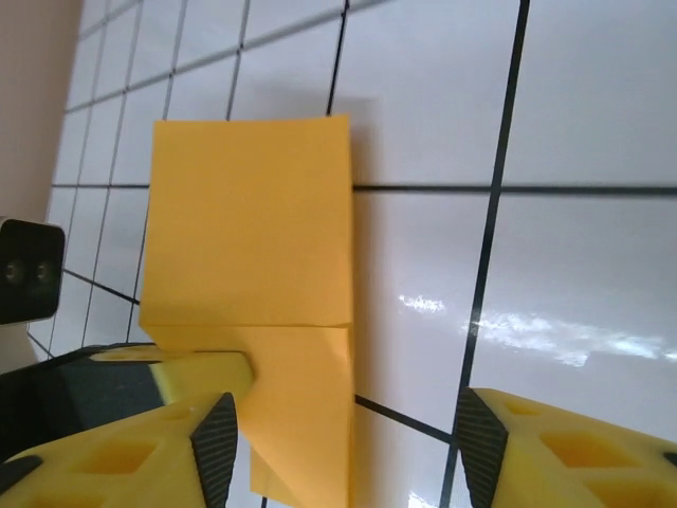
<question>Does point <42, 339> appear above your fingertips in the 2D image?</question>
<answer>Yes.</answer>
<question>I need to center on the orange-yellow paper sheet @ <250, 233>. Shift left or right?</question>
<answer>For alignment with the orange-yellow paper sheet @ <250, 233>, the direction of travel is left.</answer>
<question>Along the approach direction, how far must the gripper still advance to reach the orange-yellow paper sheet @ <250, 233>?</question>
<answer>The orange-yellow paper sheet @ <250, 233> lies ahead of the gripper tips, along the gripper axis, by 0.107 metres.</answer>
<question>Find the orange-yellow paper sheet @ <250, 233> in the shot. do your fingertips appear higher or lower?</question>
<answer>The fingertips are lower in the shot.</answer>
